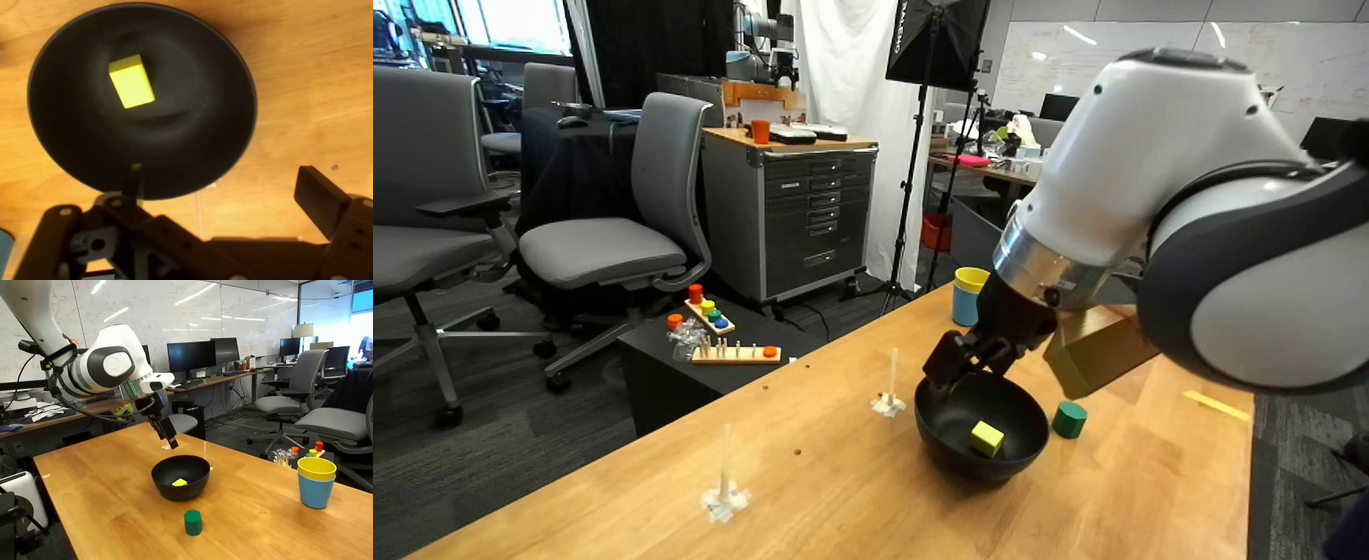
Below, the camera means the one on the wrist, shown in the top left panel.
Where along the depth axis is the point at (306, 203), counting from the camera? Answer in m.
0.154 metres.
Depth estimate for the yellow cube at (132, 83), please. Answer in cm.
23.7 centimetres.
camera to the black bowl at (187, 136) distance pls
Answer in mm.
291 millimetres.
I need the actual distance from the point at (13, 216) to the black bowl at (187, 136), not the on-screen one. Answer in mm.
286 millimetres.
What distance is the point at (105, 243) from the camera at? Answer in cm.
11.3 centimetres.
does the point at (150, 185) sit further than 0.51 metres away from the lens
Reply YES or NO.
NO.
